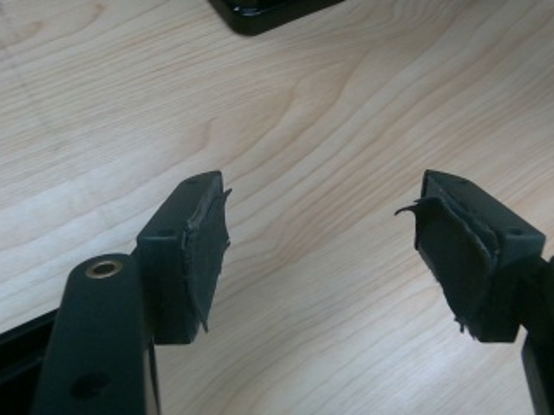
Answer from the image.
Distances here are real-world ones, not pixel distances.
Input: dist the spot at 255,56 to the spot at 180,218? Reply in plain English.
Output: Around 15.8 centimetres, point to point.
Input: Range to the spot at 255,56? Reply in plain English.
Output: About 21.5 centimetres.
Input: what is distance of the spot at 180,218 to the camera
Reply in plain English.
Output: Maybe 8.5 centimetres.
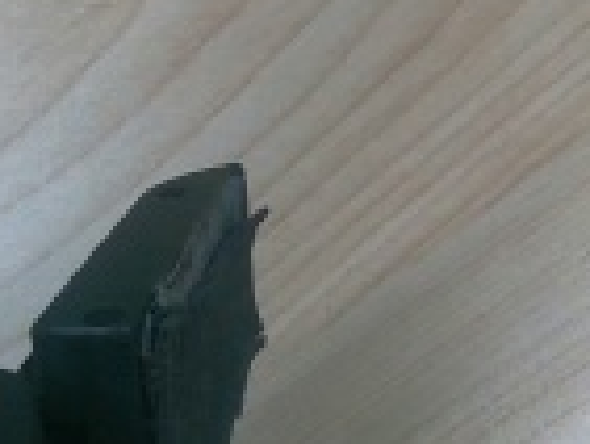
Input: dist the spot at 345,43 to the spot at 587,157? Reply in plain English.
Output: Around 5.1 centimetres, point to point.
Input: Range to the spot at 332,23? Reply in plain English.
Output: About 17.6 centimetres.
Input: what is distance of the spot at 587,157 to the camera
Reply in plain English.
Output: Maybe 16.8 centimetres.
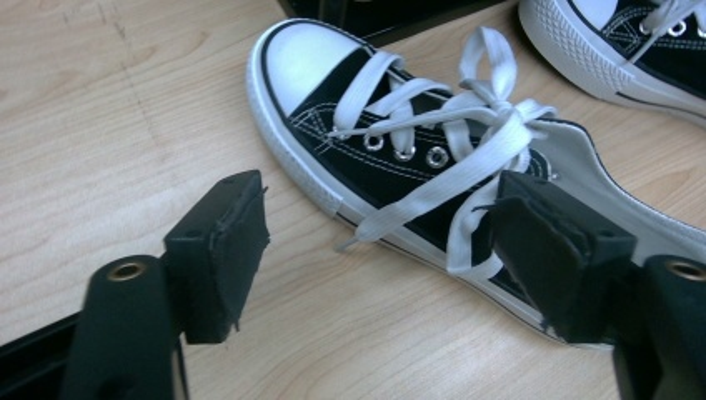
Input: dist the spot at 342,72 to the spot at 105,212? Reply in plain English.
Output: Around 14.4 centimetres, point to point.
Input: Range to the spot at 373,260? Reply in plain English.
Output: About 19.9 centimetres.
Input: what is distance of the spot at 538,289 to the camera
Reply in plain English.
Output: Maybe 8.4 centimetres.
